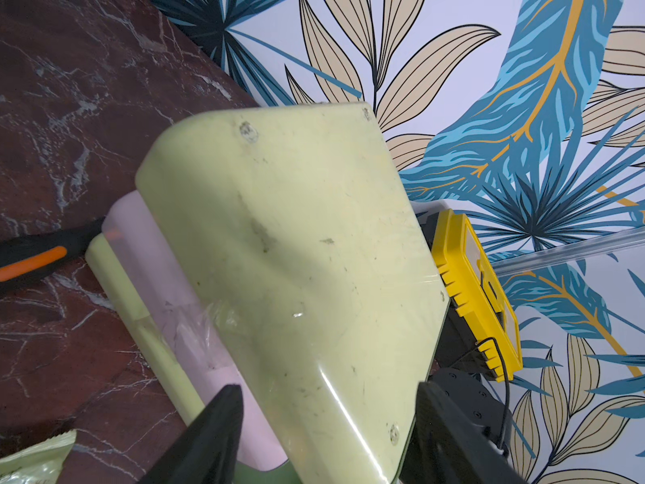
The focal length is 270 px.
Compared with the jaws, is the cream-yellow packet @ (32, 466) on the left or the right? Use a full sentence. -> The side of the gripper that the cream-yellow packet @ (32, 466) is on is the left.
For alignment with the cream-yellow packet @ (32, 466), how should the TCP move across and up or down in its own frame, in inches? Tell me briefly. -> The gripper should go 8.2 inches left and 5.1 inches down.
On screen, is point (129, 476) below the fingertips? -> Yes.
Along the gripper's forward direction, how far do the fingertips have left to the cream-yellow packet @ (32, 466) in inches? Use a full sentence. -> The cream-yellow packet @ (32, 466) lies ahead of the gripper tips, along the gripper axis, by 1.6 inches.
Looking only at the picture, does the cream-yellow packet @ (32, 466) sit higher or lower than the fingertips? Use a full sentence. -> The cream-yellow packet @ (32, 466) is lower in the picture.
